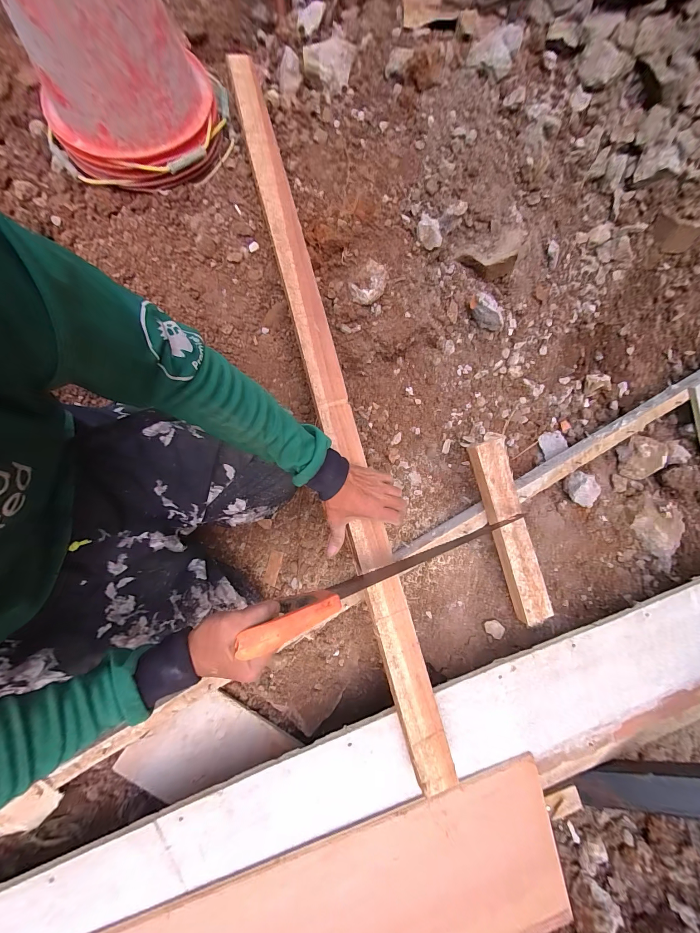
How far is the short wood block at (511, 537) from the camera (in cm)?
60.7
